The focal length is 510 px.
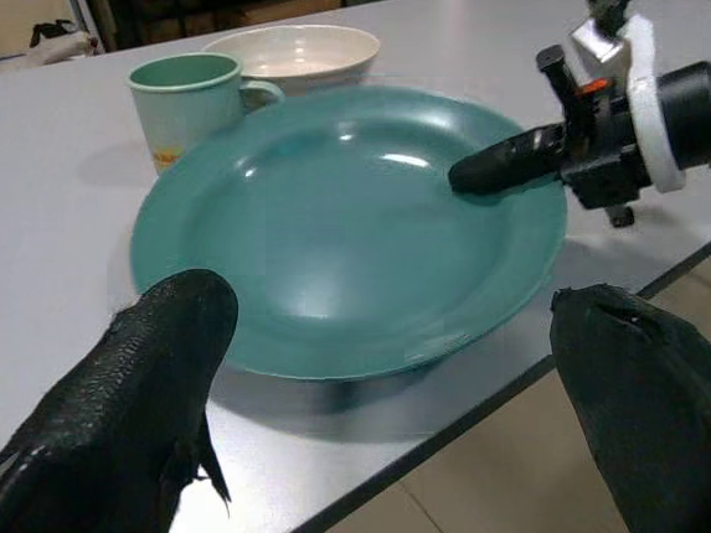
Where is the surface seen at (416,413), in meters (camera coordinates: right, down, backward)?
(0.026, 0.064, -0.220)

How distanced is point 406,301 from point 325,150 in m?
0.148

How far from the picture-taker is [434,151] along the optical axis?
0.333 m

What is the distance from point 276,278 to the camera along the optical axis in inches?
10.75

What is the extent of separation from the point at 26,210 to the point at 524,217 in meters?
0.342

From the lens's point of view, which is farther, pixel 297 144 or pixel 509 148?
pixel 297 144

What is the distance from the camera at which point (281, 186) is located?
0.333 metres

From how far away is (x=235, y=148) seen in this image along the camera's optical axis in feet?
1.122

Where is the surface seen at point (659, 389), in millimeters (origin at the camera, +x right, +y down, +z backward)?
(42, 17, -69)

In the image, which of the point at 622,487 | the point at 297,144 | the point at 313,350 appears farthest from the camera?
the point at 297,144

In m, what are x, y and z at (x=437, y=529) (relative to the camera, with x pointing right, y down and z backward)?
(0.136, 0.440, -0.837)

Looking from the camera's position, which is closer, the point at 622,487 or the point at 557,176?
the point at 622,487

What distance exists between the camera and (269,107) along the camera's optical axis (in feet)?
1.177

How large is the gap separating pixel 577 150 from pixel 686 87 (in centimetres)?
5.1

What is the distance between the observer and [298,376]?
7.87 inches

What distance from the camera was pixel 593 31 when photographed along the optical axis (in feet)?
0.849

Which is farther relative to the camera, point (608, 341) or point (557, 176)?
point (557, 176)

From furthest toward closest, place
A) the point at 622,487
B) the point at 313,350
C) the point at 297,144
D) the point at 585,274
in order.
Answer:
1. the point at 297,144
2. the point at 585,274
3. the point at 313,350
4. the point at 622,487

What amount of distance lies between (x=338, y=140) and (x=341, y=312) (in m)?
0.153

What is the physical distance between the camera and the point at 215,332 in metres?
0.087

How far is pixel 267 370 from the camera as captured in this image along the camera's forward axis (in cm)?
20.3

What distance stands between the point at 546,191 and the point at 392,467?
164 millimetres

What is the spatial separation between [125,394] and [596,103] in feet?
0.839
